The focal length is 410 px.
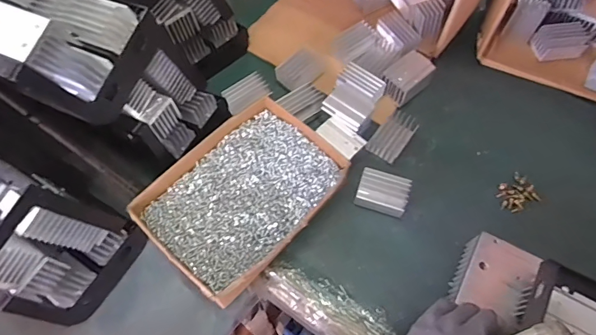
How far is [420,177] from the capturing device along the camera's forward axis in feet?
1.617

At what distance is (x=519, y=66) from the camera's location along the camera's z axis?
558mm

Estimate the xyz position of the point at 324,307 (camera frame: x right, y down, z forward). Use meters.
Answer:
(0.028, 0.147, 0.430)

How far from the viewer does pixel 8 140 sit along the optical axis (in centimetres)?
45.1

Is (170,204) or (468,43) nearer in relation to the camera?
(170,204)

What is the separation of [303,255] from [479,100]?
0.307m

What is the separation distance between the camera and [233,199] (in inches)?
18.24

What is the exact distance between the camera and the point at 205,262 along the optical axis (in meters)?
0.422

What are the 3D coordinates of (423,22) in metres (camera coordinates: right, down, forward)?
(0.166, -0.192, 0.539)

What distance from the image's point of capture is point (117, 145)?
478mm

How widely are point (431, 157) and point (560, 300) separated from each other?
20.9 centimetres

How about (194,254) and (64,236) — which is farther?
(194,254)

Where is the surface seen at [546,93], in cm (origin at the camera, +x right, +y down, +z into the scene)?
(32.7, -9.7, 53.7)

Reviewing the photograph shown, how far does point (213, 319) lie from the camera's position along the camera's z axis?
1.407ft

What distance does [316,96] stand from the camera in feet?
1.725

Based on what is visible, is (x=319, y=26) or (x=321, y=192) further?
(x=319, y=26)

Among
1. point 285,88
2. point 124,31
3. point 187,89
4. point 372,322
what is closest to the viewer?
point 124,31

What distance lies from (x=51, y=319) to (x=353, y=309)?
0.975ft

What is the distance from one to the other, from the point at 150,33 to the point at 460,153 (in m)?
0.378

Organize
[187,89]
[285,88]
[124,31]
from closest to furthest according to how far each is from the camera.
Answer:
[124,31] < [187,89] < [285,88]

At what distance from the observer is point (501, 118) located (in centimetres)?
52.3

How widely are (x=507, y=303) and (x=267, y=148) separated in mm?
295

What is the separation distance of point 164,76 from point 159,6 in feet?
0.305
